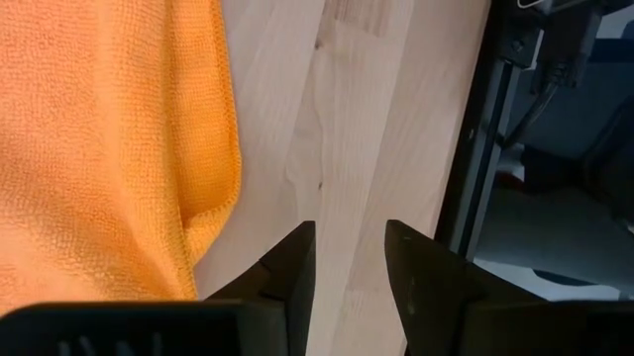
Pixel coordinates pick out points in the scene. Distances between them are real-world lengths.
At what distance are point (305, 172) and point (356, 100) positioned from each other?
0.151 ft

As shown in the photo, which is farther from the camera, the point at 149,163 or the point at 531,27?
the point at 531,27

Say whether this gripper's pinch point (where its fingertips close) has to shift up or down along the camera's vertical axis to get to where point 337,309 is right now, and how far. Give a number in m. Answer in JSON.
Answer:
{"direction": "down", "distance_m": 0.050}

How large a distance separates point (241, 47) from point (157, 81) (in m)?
0.041

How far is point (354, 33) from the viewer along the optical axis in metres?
0.163

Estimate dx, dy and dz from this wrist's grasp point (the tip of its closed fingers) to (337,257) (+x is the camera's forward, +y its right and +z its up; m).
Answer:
(0.062, -0.001, -0.022)

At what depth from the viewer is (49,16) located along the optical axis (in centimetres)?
12.2

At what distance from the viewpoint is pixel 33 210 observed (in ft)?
0.405

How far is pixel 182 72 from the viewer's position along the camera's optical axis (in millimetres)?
140

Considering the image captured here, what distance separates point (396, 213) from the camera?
17.9 cm

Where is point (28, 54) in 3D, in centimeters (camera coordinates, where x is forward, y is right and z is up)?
(12.2, -11.2, 4.9)

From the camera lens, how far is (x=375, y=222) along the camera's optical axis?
17.6 cm

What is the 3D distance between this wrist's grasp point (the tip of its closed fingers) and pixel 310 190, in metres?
0.058

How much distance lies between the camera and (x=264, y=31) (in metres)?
0.151

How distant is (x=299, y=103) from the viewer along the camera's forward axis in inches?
6.24

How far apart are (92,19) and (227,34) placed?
5.2 cm

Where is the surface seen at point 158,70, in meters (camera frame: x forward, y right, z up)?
(0.131, -0.066, 0.046)

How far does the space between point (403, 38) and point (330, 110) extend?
0.188ft

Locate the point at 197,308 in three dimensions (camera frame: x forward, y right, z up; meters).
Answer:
(0.035, -0.013, -0.014)

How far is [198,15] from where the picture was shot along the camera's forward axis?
0.455ft

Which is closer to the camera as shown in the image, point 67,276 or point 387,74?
point 67,276

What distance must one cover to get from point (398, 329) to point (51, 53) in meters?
0.213

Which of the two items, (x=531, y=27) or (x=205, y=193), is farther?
(x=531, y=27)

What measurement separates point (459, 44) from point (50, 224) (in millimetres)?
216

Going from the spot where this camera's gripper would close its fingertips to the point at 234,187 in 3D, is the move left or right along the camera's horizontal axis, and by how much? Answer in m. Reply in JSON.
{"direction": "left", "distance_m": 0.049}
